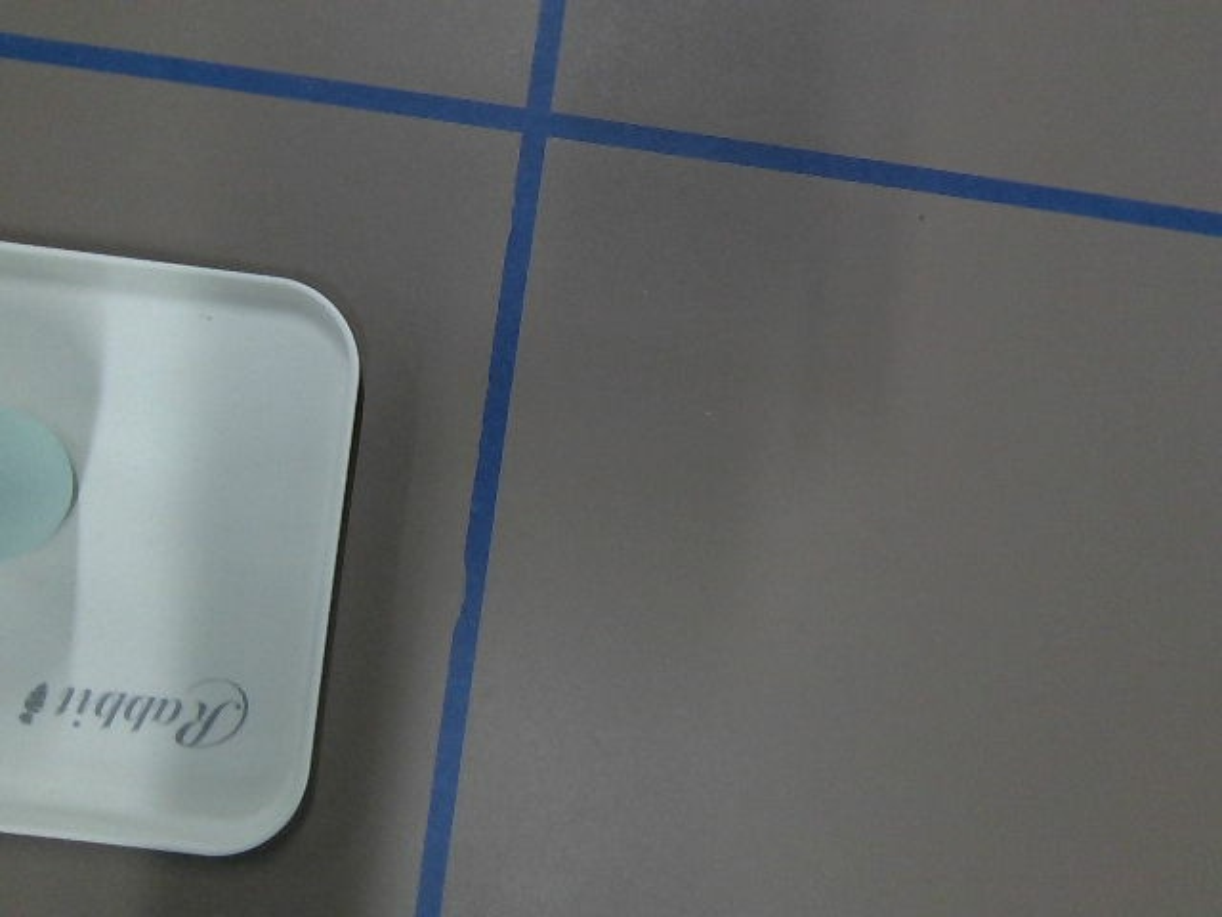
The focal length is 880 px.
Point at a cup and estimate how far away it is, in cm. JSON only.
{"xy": [21, 486], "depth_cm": 34.9}
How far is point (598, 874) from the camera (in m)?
0.36
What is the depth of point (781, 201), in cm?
36.6
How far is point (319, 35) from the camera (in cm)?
35.8
